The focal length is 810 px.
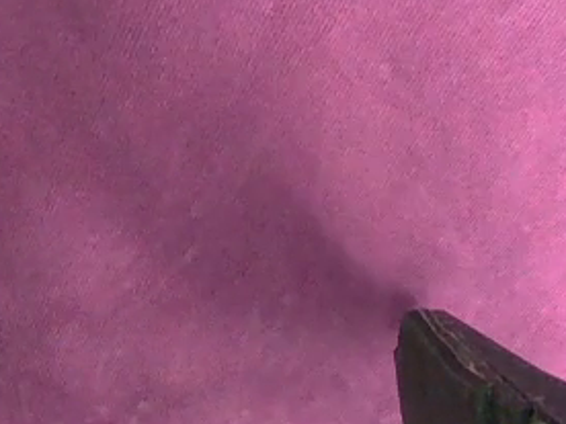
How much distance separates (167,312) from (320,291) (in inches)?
1.12

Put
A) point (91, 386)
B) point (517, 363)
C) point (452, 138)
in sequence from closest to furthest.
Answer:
point (517, 363), point (452, 138), point (91, 386)

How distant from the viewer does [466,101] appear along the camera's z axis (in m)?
0.131

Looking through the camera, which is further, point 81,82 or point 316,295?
point 316,295

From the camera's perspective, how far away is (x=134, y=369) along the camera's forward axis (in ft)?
0.504

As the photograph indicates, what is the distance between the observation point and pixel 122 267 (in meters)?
0.141

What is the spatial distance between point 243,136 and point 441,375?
0.048 metres

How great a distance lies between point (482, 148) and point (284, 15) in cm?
4.1

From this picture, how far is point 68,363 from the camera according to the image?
15.1cm

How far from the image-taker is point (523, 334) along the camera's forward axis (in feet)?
0.520

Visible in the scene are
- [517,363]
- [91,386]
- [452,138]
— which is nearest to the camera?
[517,363]

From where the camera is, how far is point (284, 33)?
4.76 inches

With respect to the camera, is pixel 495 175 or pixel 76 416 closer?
pixel 495 175

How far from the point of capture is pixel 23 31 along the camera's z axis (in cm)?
11.7

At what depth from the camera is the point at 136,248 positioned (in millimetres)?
139

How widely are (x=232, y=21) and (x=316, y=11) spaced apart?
0.012m

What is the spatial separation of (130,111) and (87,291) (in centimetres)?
3.7

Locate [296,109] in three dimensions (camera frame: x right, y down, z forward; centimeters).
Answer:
(0.2, -1.6, 12.8)

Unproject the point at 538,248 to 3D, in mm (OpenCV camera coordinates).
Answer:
(46, 7, 148)

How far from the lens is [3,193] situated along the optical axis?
13.1cm

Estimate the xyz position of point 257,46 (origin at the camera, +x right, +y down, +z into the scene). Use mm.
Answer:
(-4, -25, 121)

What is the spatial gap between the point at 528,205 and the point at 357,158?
0.032 meters
